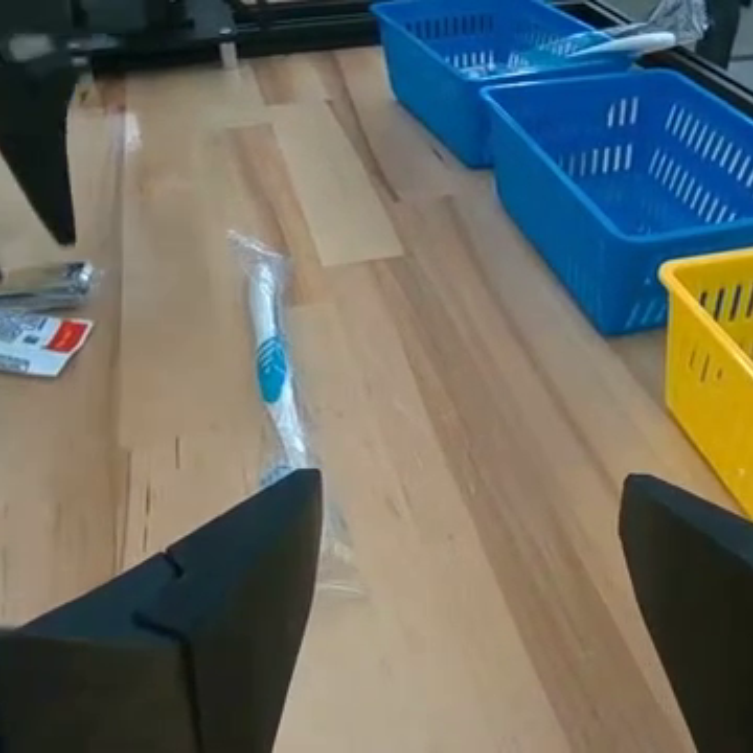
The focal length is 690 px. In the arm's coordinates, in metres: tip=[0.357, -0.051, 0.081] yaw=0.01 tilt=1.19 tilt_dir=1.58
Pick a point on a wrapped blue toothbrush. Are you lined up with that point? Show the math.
Wrapped blue toothbrush: at (270, 356)
Spot straight below the gripper: (461, 733)
Offset right in the image ≈ -0.068 m
Offset up in the image ≈ 0.131 m
Image right, in the arm's axes = (cos(yaw), sin(yaw)) = (cos(0.01), sin(0.01)) = (1.000, 0.010)
Image up, in the arm's axes = (-sin(yaw), cos(yaw)) = (-0.010, 1.000)
Move = offset right * image right + offset up * image up = -0.068 * (1.000, 0.010) + 0.131 * (-0.010, 1.000) = (-0.069, 0.130) m
New position = tip + move = (0.357, -0.051) + (-0.069, 0.130) = (0.288, 0.079) m
Length of the move = sqrt((-0.069)^2 + 0.130^2) = 0.147 m
Lined up (within 0.02 m)? 0.147 >= 0.02, so no
